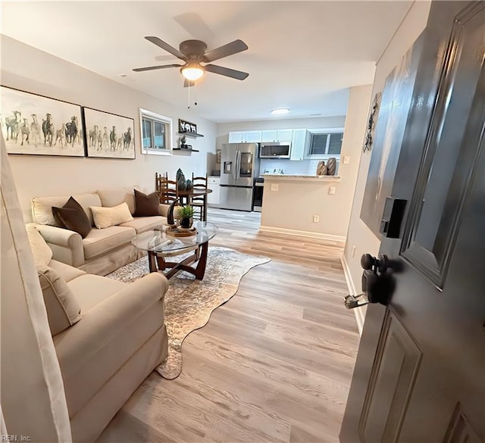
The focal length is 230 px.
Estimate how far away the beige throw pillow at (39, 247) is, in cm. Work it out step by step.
Endpoints: (33, 224), (46, 266)
True size ~ 31.5 cm
Size in the image = sqrt((46 - 33)**2 + (266 - 224)**2) = 44 px
Distance from the camera = focal length * true size / size in the image = 230 * 31.5 / 44 = 164.7 cm
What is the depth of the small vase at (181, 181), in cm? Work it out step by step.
Endpoints: (181, 173), (183, 191)
True size ~ 32.5 cm
Size in the image = sqrt((183 - 181)**2 + (191 - 173)**2) = 18 px
Distance from the camera = focal length * true size / size in the image = 230 * 32.5 / 18 = 415.3 cm
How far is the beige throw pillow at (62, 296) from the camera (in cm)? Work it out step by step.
Endpoints: (40, 265), (56, 335)
True size ~ 28.0 cm
Size in the image = sqrt((56 - 40)**2 + (335 - 265)**2) = 72 px
Distance from the camera = focal length * true size / size in the image = 230 * 28.0 / 72 = 89.4 cm
